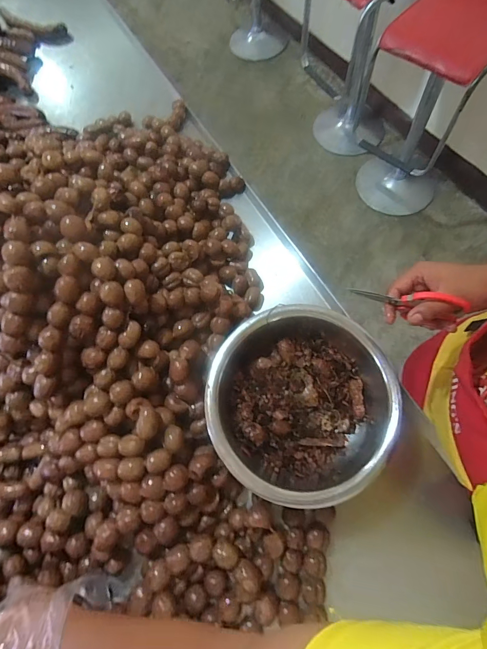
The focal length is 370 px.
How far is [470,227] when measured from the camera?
1.611 m

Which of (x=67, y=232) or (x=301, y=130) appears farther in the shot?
(x=301, y=130)

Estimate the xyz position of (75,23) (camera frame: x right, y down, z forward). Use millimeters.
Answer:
(-528, -944, 1065)

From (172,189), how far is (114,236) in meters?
0.203

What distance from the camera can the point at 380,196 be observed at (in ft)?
5.560

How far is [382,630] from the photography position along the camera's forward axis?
26.2 centimetres

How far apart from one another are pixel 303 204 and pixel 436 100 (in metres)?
0.700

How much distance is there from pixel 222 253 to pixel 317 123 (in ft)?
5.192

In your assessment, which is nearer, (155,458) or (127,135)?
(155,458)

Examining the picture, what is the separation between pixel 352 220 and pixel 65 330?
4.796 feet

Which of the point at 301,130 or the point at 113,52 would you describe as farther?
the point at 301,130

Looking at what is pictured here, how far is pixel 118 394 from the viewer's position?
56.7 cm

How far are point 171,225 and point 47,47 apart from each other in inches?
33.78

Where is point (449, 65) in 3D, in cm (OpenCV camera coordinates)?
(67.5, -85.0, 108.8)

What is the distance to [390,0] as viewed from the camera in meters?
1.175

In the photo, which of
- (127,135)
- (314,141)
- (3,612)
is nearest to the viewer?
(3,612)

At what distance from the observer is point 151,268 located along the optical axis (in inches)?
24.97

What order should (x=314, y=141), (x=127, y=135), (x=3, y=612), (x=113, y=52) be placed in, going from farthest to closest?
1. (x=314, y=141)
2. (x=113, y=52)
3. (x=127, y=135)
4. (x=3, y=612)

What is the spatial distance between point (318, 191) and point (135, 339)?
151.8 cm

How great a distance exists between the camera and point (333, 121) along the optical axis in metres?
1.877

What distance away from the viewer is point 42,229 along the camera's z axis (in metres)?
0.554

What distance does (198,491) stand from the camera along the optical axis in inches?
22.57

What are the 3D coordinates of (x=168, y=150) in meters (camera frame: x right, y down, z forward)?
(-0.177, -0.412, 0.826)
